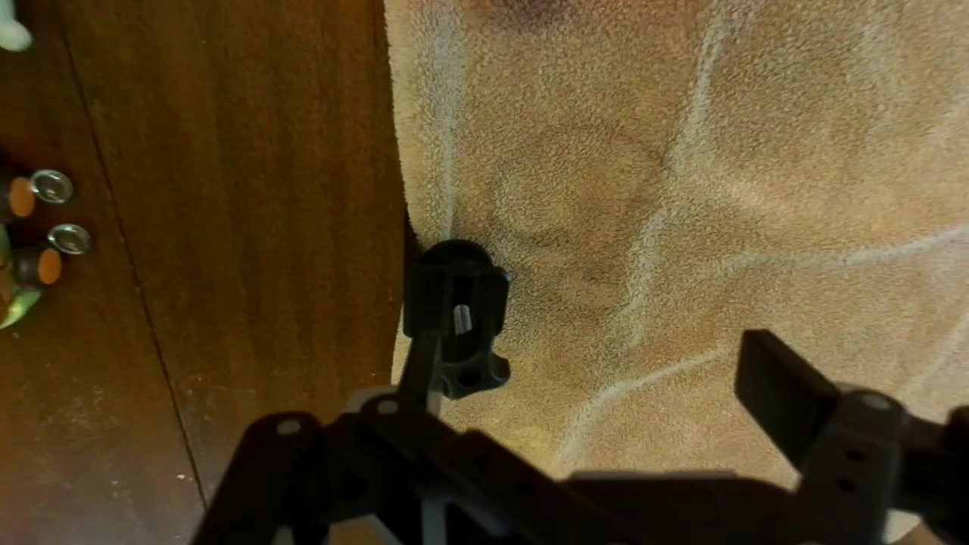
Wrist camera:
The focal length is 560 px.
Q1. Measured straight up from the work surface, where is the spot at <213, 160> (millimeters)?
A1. 0 millimetres

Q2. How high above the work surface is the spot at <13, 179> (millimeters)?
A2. 17 millimetres

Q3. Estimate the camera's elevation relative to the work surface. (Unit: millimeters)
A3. 296 millimetres

